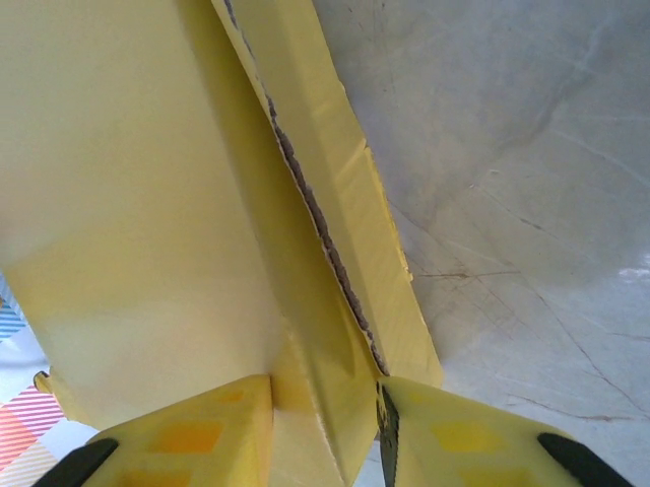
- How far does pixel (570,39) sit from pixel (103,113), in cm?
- roughly 9.7 cm
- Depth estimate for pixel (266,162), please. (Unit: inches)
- roughly 3.1 in
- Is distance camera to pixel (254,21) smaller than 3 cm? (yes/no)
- no
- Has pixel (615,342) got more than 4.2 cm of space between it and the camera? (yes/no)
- yes
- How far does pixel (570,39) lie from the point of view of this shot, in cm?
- roughly 6.7 cm
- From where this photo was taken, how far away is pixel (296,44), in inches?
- roughly 3.1 in
